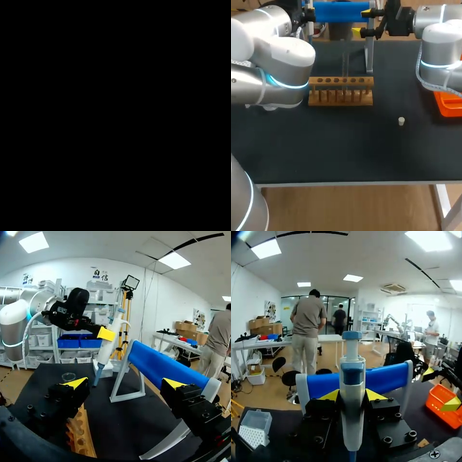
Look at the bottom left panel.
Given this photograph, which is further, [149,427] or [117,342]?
[117,342]

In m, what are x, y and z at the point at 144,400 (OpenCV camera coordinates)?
(0.122, 0.242, 0.396)

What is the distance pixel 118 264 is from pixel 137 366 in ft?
8.880

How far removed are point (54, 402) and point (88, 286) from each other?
7.926 ft

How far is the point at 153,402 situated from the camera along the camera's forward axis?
0.379 metres

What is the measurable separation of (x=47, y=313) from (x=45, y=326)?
1.749m

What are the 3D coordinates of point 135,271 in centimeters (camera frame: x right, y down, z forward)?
(46.3, -197.8, 211.6)

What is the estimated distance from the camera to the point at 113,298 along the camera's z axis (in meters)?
1.702

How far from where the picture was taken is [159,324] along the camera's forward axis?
2.747 meters

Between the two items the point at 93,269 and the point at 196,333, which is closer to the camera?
the point at 93,269

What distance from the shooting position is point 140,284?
2.269m

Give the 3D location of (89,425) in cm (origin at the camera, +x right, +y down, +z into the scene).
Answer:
(-9.9, 27.0, 26.6)

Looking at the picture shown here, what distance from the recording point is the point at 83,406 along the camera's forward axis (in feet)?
0.883

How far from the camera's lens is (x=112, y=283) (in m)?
2.093

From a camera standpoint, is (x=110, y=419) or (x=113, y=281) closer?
(x=110, y=419)

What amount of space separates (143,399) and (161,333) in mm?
2072

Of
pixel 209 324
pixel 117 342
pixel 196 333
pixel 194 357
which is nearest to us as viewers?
pixel 117 342

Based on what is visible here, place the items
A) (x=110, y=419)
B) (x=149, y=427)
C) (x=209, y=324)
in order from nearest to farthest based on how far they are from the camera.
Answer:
(x=149, y=427) < (x=110, y=419) < (x=209, y=324)

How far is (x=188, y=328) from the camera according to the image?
2665 mm

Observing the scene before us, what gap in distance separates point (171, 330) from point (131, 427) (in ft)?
10.802

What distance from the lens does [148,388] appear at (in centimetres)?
47.7

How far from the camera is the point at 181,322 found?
8.385 ft

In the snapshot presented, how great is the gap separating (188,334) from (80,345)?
2.935 meters
